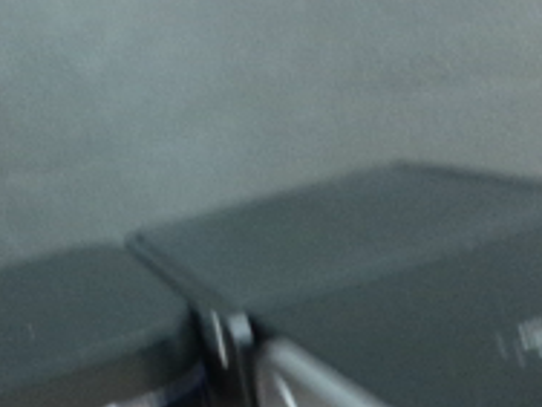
Prompt: Quick one: depth of point (505, 10)?
Options: 0.45 m | 0.79 m
Response: 0.45 m

Prompt: What's the depth of point (105, 246) in this frame?
Options: 0.18 m | 0.31 m
Response: 0.31 m

Prompt: Give me the direct distance from point (105, 246) to point (332, 353).
Options: 0.15 m | 0.06 m | 0.09 m
Response: 0.15 m

Prompt: distance point (431, 321) and point (523, 368)
Roughly is fine.
Response: 0.03 m

Prompt: distance from camera to point (381, 272)?
Options: 0.32 m | 0.22 m
Response: 0.22 m

Prompt: Depth to point (332, 353), please.
Options: 0.61 m | 0.33 m | 0.17 m | 0.09 m
Response: 0.17 m

Prompt: Looking at this photo, what's the depth of point (523, 368)?
Options: 0.10 m | 0.07 m | 0.05 m | 0.15 m
Response: 0.15 m

